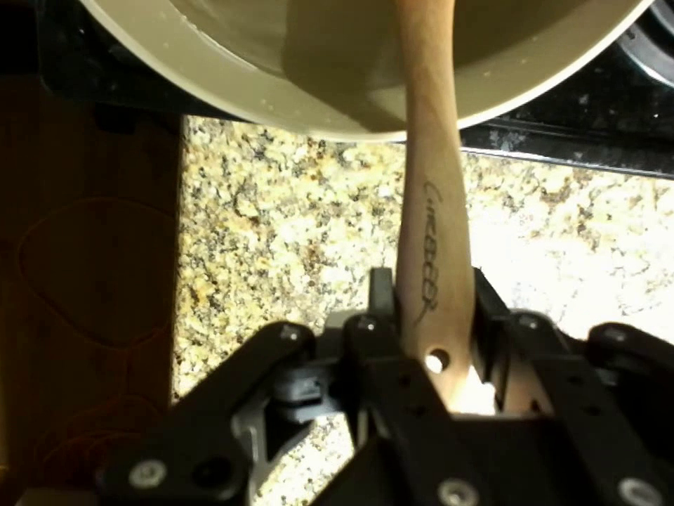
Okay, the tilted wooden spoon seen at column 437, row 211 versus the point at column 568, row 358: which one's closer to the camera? point at column 568, row 358
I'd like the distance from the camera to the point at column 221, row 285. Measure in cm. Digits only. 39.9
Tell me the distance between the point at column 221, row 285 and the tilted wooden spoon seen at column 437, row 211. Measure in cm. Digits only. 27.5
